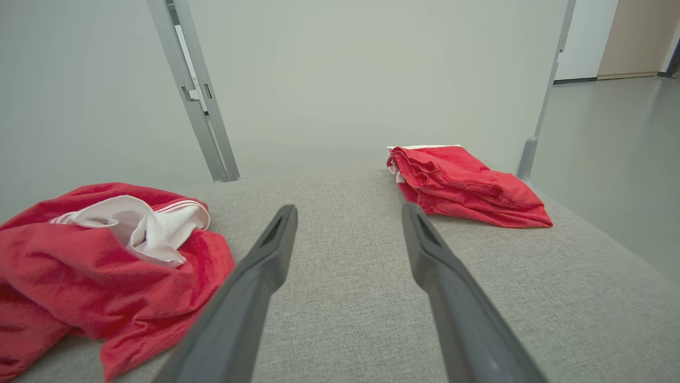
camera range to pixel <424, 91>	73 cm
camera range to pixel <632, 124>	201 cm
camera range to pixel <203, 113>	67 cm
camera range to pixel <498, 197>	29 cm
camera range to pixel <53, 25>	53 cm
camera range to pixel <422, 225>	9 cm
